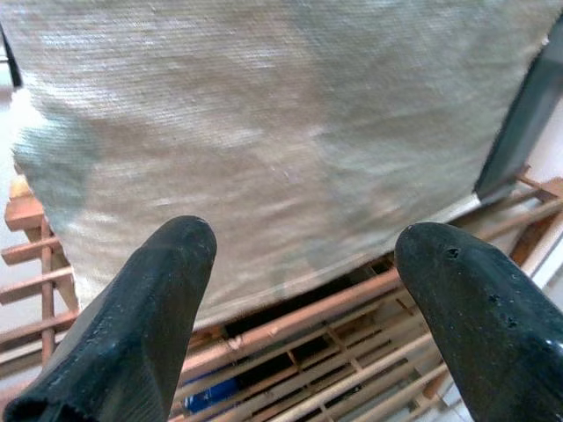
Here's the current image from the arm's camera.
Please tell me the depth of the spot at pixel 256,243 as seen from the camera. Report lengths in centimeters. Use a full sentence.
The range from the camera to the spot at pixel 256,243 is 21 cm.

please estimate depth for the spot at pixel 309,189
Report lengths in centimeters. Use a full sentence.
The distance from the camera to the spot at pixel 309,189 is 21 cm.

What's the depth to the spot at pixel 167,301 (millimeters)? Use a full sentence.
The spot at pixel 167,301 has a depth from the camera of 67 mm.

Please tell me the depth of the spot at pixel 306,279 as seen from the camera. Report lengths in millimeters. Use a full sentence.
The spot at pixel 306,279 is at a depth of 246 mm.

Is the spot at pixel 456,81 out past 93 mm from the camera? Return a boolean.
true

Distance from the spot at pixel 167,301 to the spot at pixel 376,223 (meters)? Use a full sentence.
From the spot at pixel 376,223 to the spot at pixel 167,301 it is 0.21 m.

